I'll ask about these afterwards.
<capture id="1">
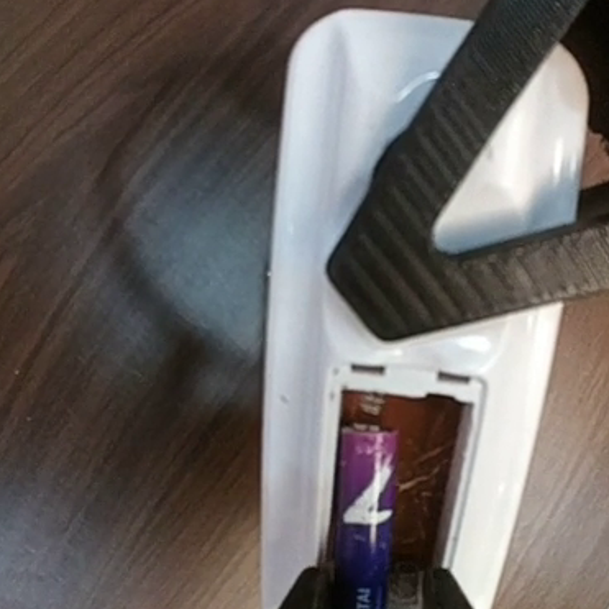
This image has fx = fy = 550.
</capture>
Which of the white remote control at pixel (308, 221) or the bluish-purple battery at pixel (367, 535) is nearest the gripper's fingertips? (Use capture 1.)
The bluish-purple battery.
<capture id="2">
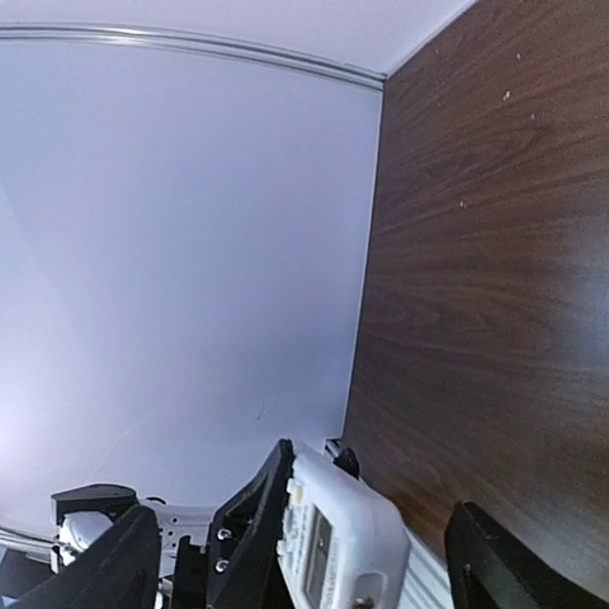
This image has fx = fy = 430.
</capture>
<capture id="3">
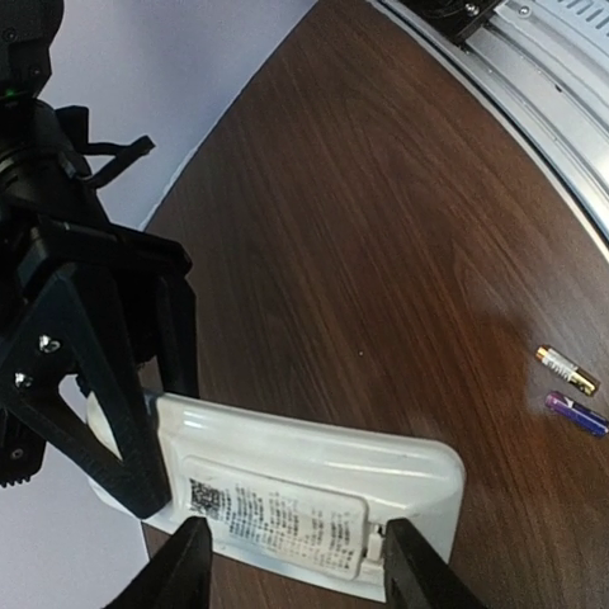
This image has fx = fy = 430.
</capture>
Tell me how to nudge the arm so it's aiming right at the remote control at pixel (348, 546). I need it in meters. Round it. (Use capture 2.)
0.01 m right, 0.01 m down.
